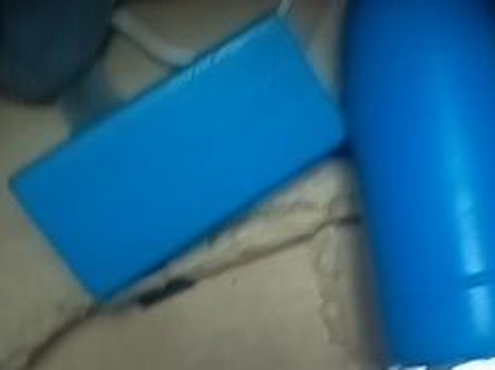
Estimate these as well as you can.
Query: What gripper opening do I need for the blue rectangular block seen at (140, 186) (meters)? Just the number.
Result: 0.028
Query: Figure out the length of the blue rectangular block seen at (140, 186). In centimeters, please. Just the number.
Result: 6.0
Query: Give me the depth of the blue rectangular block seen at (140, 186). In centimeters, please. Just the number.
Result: 13.2
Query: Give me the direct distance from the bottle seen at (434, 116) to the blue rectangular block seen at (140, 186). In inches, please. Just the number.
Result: 2.2
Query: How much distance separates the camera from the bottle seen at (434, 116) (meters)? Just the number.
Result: 0.120
